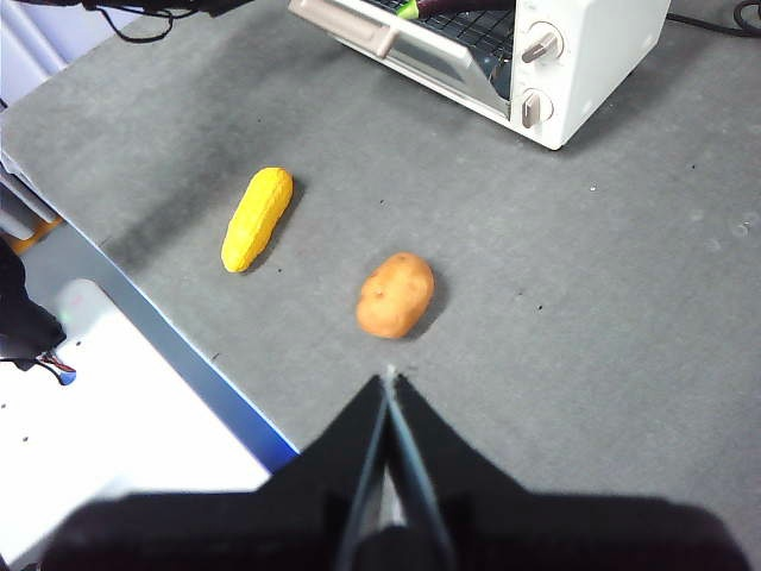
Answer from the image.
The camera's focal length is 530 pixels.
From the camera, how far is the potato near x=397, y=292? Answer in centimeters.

49.0 cm

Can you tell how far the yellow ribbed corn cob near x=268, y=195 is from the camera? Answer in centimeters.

58.2 cm

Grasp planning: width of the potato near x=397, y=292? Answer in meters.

0.062 m

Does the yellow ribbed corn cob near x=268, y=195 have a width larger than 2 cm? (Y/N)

Y

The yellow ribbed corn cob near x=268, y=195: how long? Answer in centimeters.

13.1 cm

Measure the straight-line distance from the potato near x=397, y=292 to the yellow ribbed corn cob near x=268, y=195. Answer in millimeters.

196 mm

